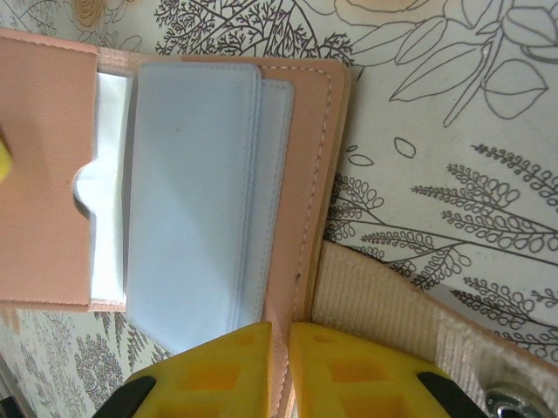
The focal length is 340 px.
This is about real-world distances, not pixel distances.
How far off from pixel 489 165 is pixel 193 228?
78mm

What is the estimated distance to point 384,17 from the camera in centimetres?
7.1

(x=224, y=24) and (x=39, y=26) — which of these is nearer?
(x=224, y=24)

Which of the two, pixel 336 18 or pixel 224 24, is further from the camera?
pixel 224 24

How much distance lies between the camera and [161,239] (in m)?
0.113

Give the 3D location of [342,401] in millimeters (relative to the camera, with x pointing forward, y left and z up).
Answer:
(58, -10, -33)

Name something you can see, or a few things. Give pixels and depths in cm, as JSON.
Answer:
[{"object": "card holder", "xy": [196, 187], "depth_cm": 10.0}]

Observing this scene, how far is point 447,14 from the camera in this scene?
63 millimetres

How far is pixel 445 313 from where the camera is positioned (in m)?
0.068

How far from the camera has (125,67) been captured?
0.119 meters

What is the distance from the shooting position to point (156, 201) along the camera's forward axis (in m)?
0.112

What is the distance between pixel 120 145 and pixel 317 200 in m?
0.083

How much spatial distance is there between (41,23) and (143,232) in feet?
0.531

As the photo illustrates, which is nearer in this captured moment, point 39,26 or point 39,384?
point 39,26

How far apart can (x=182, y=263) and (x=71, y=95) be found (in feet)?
0.234

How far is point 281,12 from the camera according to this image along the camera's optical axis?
0.286 feet

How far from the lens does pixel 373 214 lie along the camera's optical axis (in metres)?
0.077

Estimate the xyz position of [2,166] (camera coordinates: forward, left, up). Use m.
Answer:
(0.115, 0.095, 0.014)
